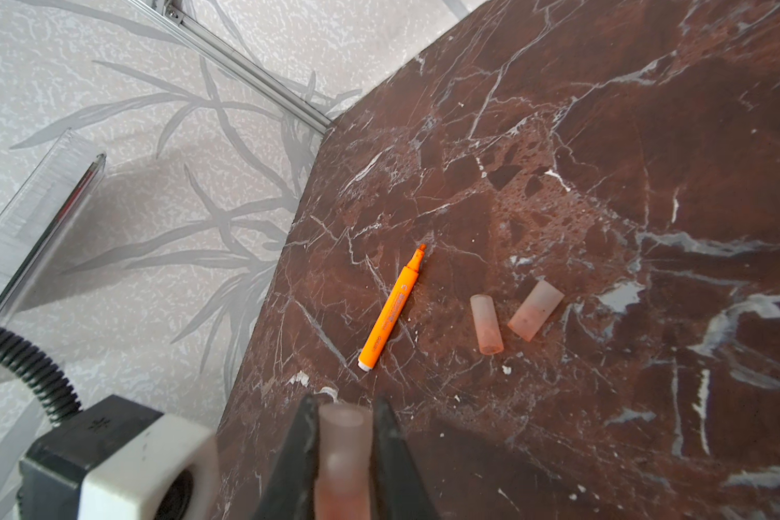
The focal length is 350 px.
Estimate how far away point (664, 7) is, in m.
0.25
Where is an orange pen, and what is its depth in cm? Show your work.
Position in the image: (409, 275)
Endpoints: (362, 369), (423, 244)
Apparent size = √((423 − 362)² + (369 − 244)²) = 139 px
Actual size ≈ 12.3 cm
Distance = focal length × actual size / apparent size = 350 × 12.3 / 139 = 31.0 cm
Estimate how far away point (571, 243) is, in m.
0.23
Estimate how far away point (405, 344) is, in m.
0.31
